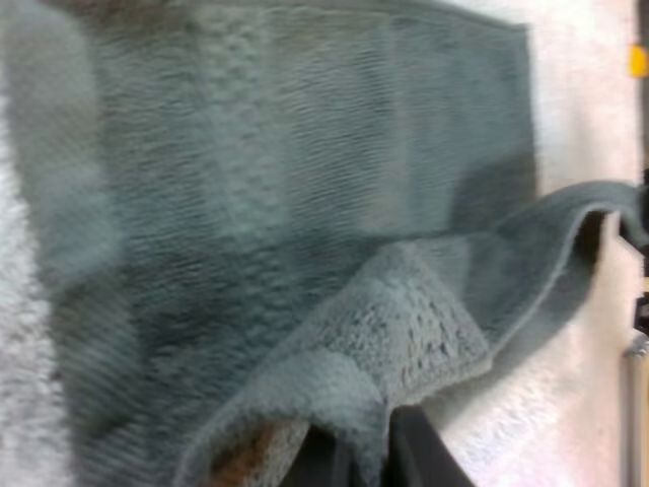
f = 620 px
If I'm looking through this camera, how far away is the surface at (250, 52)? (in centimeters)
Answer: 11.8 cm
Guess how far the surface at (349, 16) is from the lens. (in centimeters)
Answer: 14.8 cm
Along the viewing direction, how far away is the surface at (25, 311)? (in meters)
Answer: 0.109 m
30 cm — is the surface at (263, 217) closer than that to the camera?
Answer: yes
